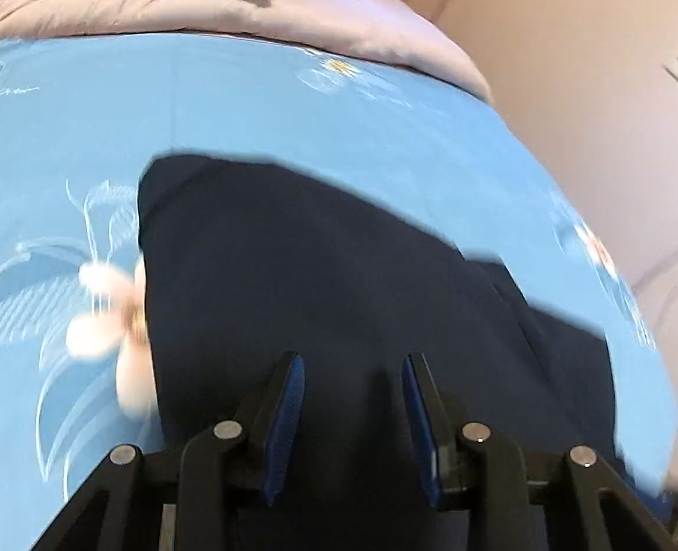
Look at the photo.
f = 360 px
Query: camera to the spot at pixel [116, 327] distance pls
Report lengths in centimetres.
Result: 17.1 centimetres
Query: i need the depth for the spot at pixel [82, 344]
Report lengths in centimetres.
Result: 15.7 centimetres
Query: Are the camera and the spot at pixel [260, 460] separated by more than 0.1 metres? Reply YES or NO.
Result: NO
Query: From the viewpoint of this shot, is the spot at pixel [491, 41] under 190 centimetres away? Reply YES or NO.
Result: YES
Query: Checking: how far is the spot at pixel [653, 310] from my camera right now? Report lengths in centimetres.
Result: 66.6 centimetres
